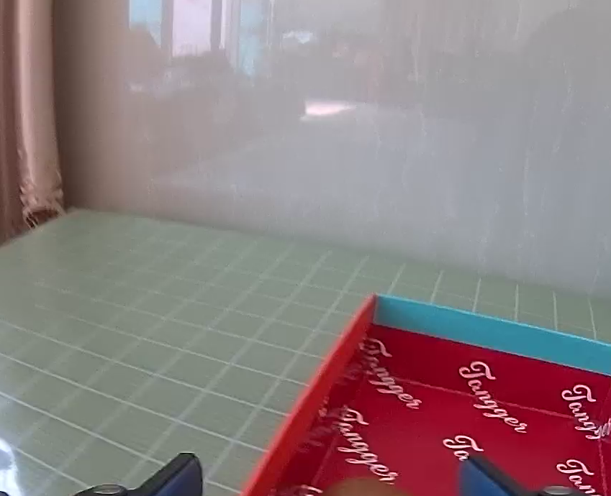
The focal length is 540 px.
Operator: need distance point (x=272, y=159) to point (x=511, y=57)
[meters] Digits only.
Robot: 0.277
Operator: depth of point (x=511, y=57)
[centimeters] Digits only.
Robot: 47.3
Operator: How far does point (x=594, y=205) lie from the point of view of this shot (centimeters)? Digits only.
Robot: 48.0
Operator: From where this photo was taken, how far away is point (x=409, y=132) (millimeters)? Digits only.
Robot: 534
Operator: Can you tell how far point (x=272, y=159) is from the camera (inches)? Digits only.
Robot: 23.5
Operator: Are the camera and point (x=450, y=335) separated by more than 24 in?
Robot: no
